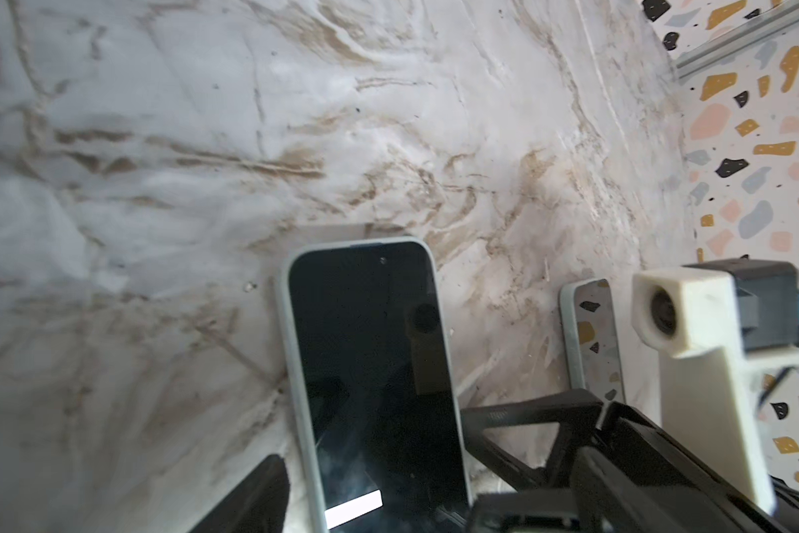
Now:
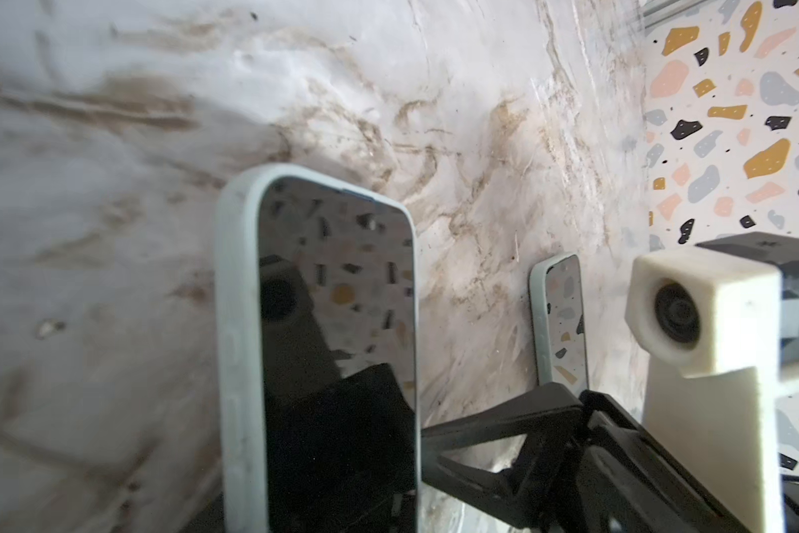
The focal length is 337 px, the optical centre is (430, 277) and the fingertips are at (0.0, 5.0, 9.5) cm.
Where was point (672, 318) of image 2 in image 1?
[662, 317]
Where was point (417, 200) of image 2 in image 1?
[460, 225]
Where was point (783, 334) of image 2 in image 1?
[743, 323]
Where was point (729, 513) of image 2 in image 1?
[722, 474]
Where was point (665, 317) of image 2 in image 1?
[658, 317]
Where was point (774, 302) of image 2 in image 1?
[730, 298]
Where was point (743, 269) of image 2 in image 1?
[703, 274]
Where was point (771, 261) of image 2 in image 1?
[726, 269]
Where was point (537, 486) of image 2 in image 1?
[562, 464]
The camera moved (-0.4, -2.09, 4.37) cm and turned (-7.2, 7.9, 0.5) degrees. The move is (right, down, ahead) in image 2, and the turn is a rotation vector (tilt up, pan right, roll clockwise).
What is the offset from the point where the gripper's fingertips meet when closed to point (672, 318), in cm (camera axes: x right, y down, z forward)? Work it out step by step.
In image 1: (662, 317)
Lens distortion: small
With the camera's turn undone = (662, 317) rotated by (7.2, -7.9, -0.5) degrees = (598, 271)
Disparity in x = 598 - 672 = -74 px
Pixels from centre = 598 - 430 = 168 px
Depth = (focal length * move right - pixels from centre * move ahead) / disparity = (337 * (-0.4) - 168 * 4.37) / (-74) = (-134.8 - 734.16) / (-74) = -868.96 / (-74) = 11.7 cm
Right of the camera = (x - centre x) * depth / focal length = (672 - 430) * 11.7 / 337 = 8.4 cm
Down from the camera = (y - centre y) * depth / focal length = (318 - 277) * 11.7 / 337 = 1.4 cm
Offset = (right, down, depth) - fingertips = (8.4, 1.4, 11.7) - (0.0, 5.0, 9.5) = (8.4, -3.6, 2.2) cm
Would closing now pinch that exact spot? no
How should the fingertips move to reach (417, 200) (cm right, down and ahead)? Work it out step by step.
In image 1: (460, 225)
Lens distortion: small
With the camera's turn undone = (460, 225) rotated by (7.2, -7.9, -0.5) degrees = (413, 181)
Disparity in y = 181 - 200 = -19 px
Pixels from centre = 181 - 277 = -96 px
Depth = (focal length * move down - pixels from centre * move ahead) / disparity = (337 * (-2.09) - (-96) * 4.37) / (-19) = (-704.33 - (-419.52)) / (-19) = -284.81 / (-19) = 15.0 cm
Right of the camera ~ -0.6 cm
Down from the camera ~ -3.2 cm
Offset = (right, down, depth) - fingertips = (-0.6, -3.2, 15.0) - (0.0, 5.0, 9.5) = (-0.6, -8.2, 5.5) cm
Would closing now pinch that exact spot? no
